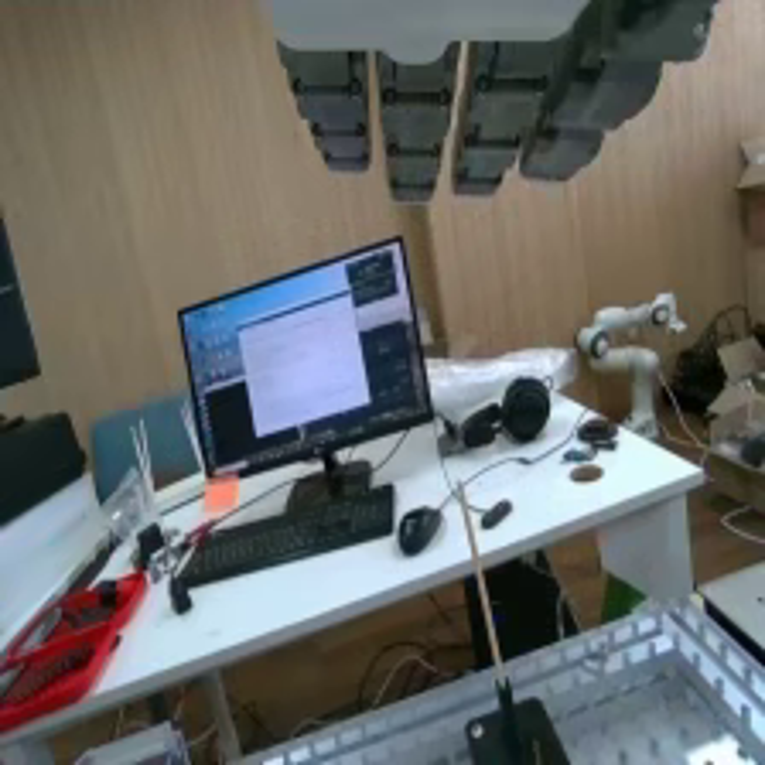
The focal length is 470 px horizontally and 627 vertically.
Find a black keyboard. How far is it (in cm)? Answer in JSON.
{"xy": [339, 524], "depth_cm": 92.4}
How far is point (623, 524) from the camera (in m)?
0.79
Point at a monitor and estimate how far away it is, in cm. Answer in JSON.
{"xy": [319, 360], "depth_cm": 107.3}
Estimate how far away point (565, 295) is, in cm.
262.4
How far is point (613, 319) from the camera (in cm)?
250.4
